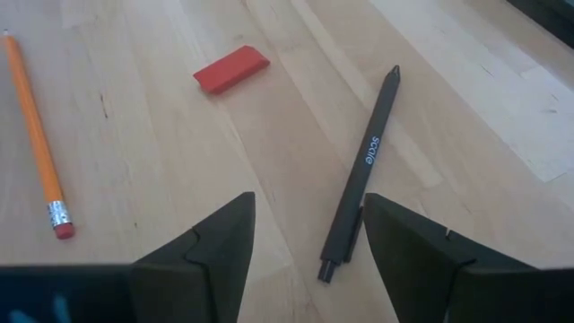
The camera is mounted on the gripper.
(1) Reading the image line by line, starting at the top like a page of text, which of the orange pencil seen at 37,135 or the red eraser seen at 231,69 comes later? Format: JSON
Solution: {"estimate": "the orange pencil"}
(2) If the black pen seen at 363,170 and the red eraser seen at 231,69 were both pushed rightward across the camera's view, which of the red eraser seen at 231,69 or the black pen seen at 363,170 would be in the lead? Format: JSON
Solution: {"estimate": "the black pen"}
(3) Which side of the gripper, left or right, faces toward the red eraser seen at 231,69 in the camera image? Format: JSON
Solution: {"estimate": "left"}
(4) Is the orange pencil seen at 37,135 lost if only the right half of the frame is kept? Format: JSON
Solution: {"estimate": "yes"}
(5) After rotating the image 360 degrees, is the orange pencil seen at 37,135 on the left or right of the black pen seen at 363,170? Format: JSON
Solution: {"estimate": "left"}
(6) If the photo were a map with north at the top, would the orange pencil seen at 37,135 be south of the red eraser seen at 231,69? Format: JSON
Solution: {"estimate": "yes"}
